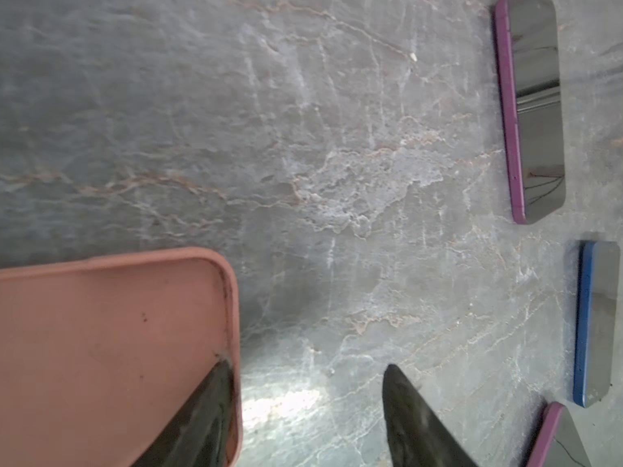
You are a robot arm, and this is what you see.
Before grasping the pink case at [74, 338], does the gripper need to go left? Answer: yes
